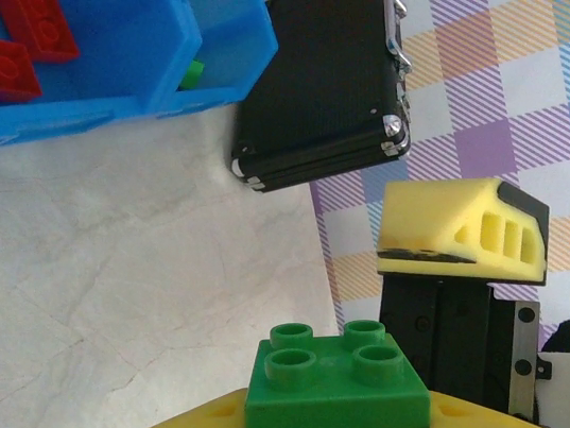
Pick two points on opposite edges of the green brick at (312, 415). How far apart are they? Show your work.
Actual span: about 3.1 cm
Edge pixels: (245, 415), (429, 415)
Apparent span = 429 - 245 = 184 px
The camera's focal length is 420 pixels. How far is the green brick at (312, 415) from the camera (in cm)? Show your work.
Distance from the camera = focal length * actual span / apparent span = 420 * 3.1 / 184 = 7.1 cm
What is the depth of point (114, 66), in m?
0.308
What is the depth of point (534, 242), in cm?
13.0
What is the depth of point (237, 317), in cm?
47.6
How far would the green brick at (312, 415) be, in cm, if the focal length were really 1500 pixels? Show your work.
Distance from the camera = focal length * actual span / apparent span = 1500 * 3.1 / 184 = 25.3 cm
